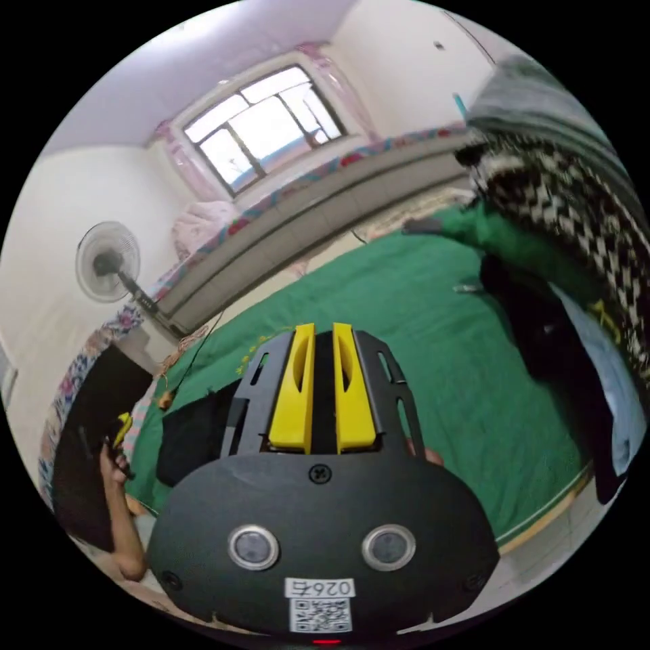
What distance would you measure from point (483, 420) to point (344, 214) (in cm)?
125.0

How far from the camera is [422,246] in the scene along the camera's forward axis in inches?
18.10

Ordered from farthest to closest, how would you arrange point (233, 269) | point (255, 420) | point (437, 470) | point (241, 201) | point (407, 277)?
point (241, 201)
point (233, 269)
point (407, 277)
point (255, 420)
point (437, 470)

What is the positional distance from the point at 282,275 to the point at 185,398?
0.657m

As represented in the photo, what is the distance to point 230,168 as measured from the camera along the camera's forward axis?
6.997 feet

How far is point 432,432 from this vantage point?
21.3cm

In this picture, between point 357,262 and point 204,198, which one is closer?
point 357,262

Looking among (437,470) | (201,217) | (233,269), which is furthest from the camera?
(201,217)

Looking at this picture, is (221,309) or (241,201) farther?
(241,201)

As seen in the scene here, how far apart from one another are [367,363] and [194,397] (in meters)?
0.688

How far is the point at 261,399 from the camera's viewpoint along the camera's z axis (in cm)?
7.1

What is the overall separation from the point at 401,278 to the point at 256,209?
3.294ft

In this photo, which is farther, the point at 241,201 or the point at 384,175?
the point at 241,201

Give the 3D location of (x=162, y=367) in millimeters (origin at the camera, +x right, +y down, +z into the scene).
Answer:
(-967, 231, 855)

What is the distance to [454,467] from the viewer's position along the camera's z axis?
169 millimetres

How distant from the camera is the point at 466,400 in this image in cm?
21.3

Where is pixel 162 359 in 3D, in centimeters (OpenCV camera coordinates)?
(-130.2, 24.5, 115.0)

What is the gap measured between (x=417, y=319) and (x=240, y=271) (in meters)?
1.211

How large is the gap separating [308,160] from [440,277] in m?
3.147

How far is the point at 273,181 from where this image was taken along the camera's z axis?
234.5 centimetres

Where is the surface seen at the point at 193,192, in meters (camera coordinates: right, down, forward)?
(-2.028, -2.057, 2.004)

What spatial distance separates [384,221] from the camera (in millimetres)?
707

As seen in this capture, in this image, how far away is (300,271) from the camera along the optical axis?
75.7 centimetres
